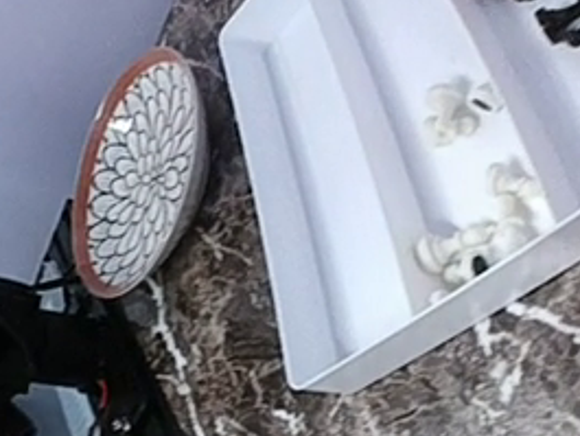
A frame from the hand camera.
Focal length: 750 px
Query: Give the depth of point [346, 198] relative to the camera.
Result: Around 0.425 metres
Query: Say whether point [541, 360] sits closer to the lens than point [77, 235] does.
Result: Yes
Query: Please compute the straight-line distance between point [401, 130] and point [235, 139].
Result: Around 0.166 metres
